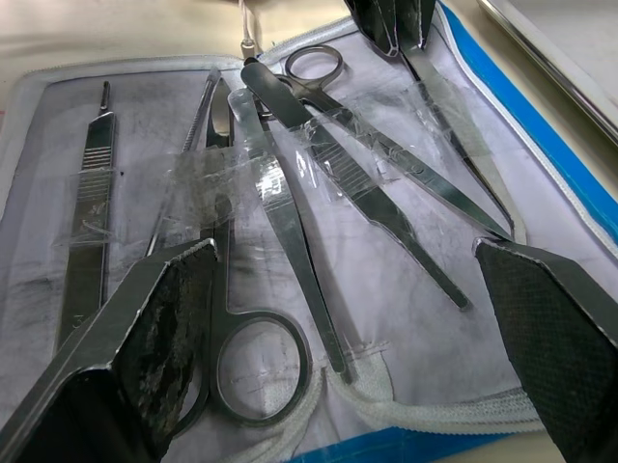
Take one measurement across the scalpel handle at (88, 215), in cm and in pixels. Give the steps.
Physical size ≈ 1.1 cm
Endpoints: (74, 213), (109, 218)
Size in the image = sqrt((109 - 74)^2 + (218 - 213)^2) = 35 px
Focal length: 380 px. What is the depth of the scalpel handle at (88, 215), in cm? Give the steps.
Distance from the camera = focal length * physical size / size in the image = 380 * 1.1 / 35 = 11.9 cm
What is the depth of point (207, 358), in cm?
9.6
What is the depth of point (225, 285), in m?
0.107
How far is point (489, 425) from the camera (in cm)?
8.1
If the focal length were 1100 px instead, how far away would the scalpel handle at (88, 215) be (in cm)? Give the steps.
Distance from the camera = focal length * physical size / size in the image = 1100 * 1.1 / 35 = 34.6 cm
